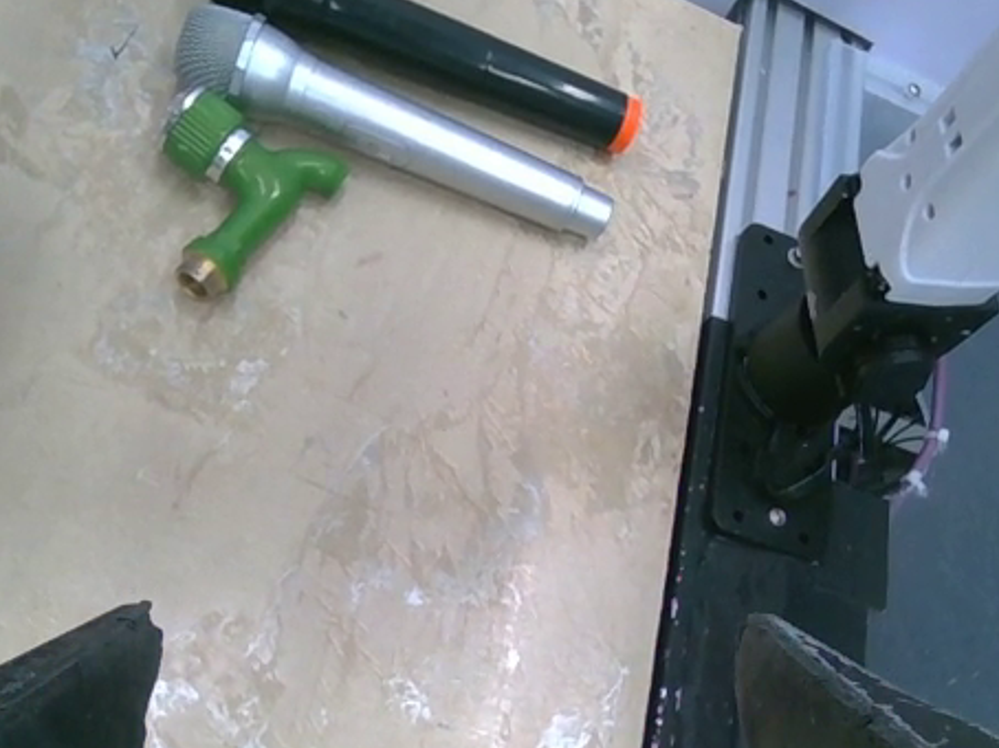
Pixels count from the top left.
**Question:** Would nudging the black microphone at (571, 111) rightward in the camera's view give it more room from the silver microphone at (240, 60)?
Options: no | yes
**Answer:** yes

**Question:** Suppose someone nudged the green fitting closer to the gripper. In the camera's view, would it shift right or left?
Options: left | right
**Answer:** right

**Question:** If a hook dragged the silver microphone at (240, 60) horizontally until it reached the nearer side edge of the picture, would it move right or left?
Options: right | left
**Answer:** left

**Question:** To close the gap between the green fitting and the black microphone at (571, 111) by moving only the green fitting, which way should the arm slide it in the image, left or right?
Options: right | left
**Answer:** right

